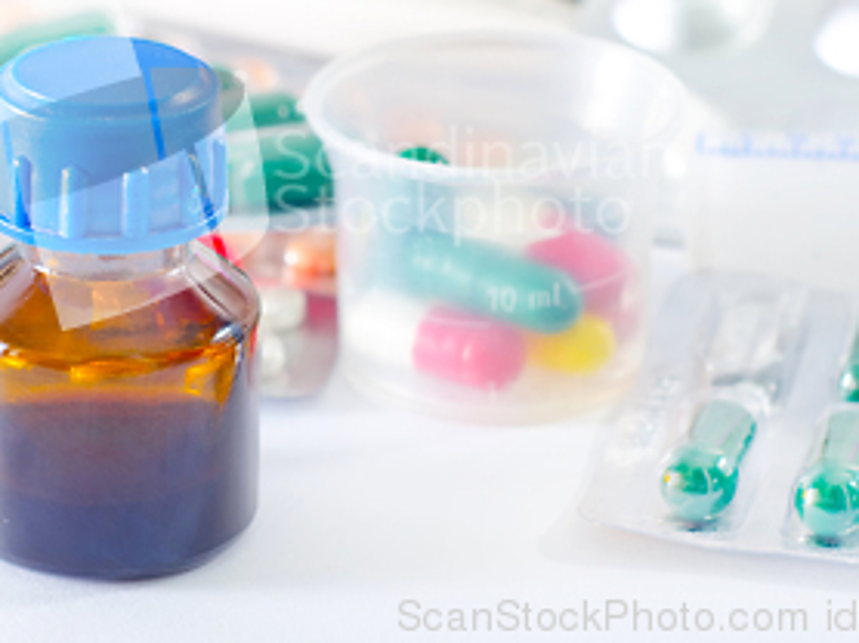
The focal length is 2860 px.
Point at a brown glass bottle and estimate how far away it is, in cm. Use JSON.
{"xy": [103, 409], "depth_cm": 26.5}
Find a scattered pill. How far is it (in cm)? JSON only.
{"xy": [486, 282], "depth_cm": 29.9}
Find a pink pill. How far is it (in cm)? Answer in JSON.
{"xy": [468, 350], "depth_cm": 30.2}
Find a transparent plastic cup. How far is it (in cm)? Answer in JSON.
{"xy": [495, 217], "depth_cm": 30.0}
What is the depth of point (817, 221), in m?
0.33
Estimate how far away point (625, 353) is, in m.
0.31
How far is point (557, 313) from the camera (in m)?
0.30
